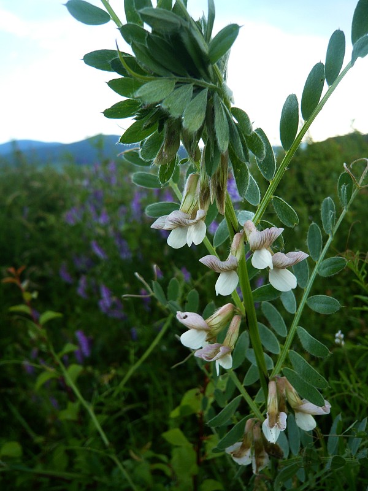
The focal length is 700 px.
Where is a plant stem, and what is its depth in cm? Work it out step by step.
Location: (306, 292)
Opposite edges: (272, 377), (356, 189)
Size in pixels = sqrt((356 - 272)^2 + (377 - 189)^2) = 206 px
True size: about 6.8 cm
Distance from the camera = focal length * true size / size in pixels = 700 * 6.8 / 206 = 23.1 cm
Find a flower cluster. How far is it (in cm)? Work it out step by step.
Location: (280, 409)
Opposite edges: (267, 410), (330, 408)
Size in pixels = sqrt((330 - 267)^2 + (410 - 408)^2) = 63 px
True size: about 2.0 cm
Distance from the camera = focal length * true size / size in pixels = 700 * 2.0 / 63 = 22.2 cm
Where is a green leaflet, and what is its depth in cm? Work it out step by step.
Location: (289, 121)
Opposite edges: (286, 151), (292, 94)
Size in pixels = sqrt((292 - 286)^2 + (151 - 94)^2) = 57 px
True size: about 1.8 cm
Distance from the camera = focal length * true size / size in pixels = 700 * 1.8 / 57 = 22.1 cm
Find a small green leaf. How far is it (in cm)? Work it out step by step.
Location: (312, 90)
Opposite edges: (304, 119), (320, 62)
Size in pixels = sqrt((320 - 304)^2 + (119 - 62)^2) = 59 px
True size: about 1.8 cm
Distance from the camera = focal length * true size / size in pixels = 700 * 1.8 / 59 = 21.4 cm
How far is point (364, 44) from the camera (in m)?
0.203
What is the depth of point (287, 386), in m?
0.225
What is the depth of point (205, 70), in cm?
19.4
